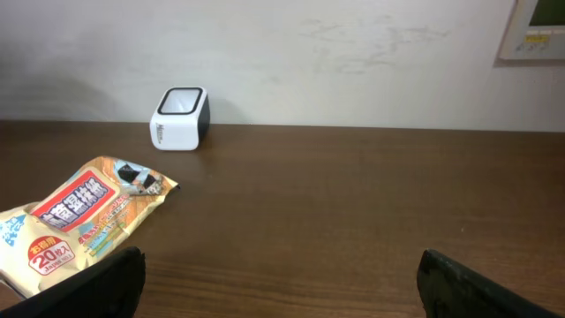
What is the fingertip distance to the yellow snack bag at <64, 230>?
around 31.0 centimetres
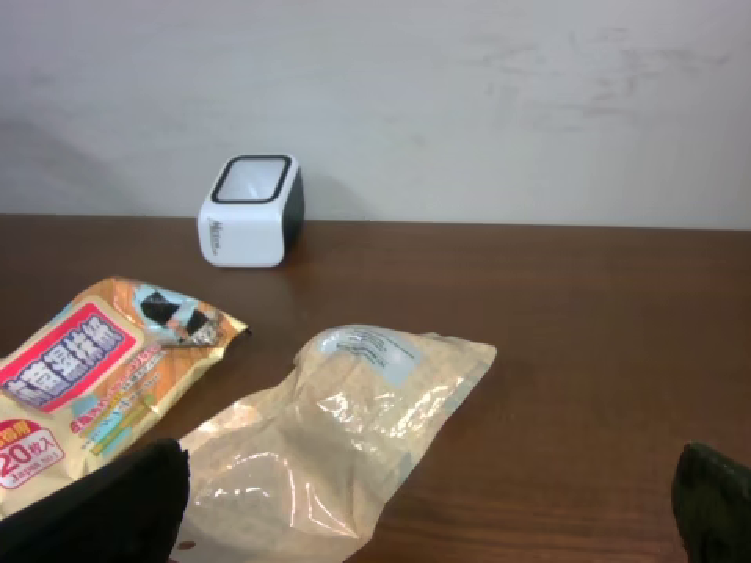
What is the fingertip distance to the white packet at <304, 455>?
around 19.2 centimetres
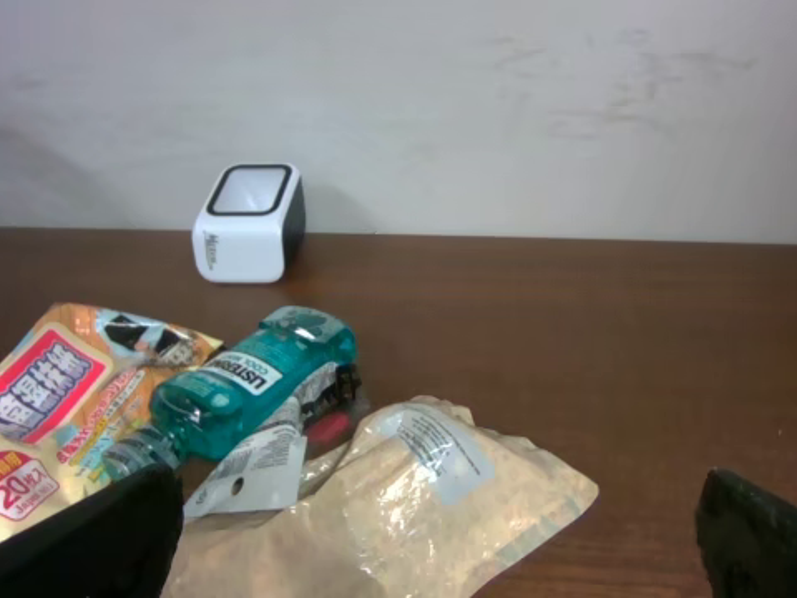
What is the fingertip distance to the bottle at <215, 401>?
around 26.6 centimetres
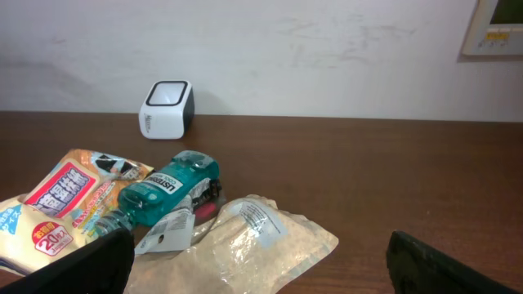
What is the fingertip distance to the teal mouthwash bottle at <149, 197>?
around 26.6 centimetres
